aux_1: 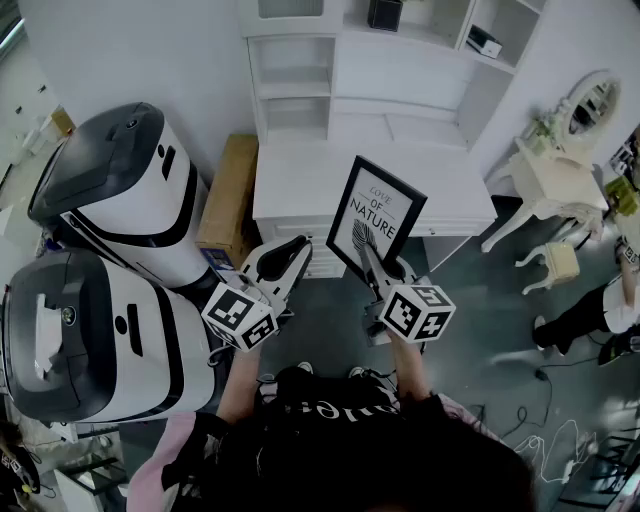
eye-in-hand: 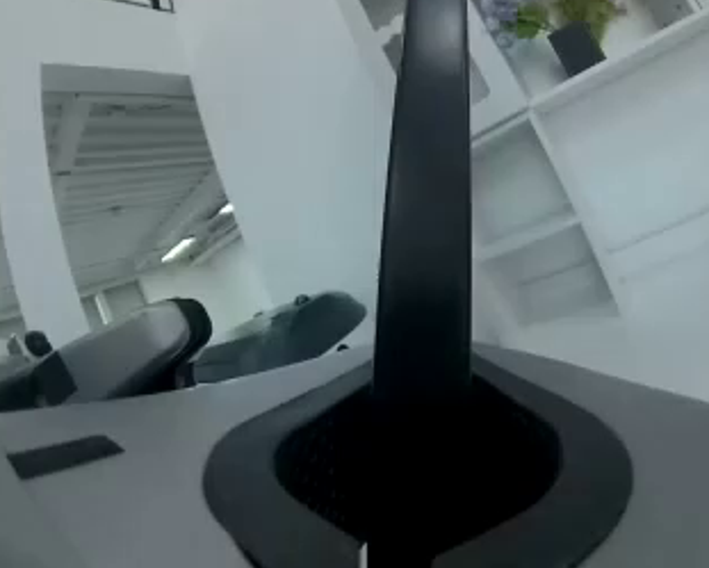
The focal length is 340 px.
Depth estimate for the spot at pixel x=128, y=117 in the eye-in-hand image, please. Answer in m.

~2.06 m

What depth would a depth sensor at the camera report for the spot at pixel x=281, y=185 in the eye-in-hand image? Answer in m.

~1.43 m

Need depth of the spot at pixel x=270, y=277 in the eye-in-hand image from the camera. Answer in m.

~1.68 m

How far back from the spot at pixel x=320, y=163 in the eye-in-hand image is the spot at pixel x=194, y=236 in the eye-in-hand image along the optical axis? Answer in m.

~4.16 m

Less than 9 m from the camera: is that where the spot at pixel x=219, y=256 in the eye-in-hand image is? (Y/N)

Y

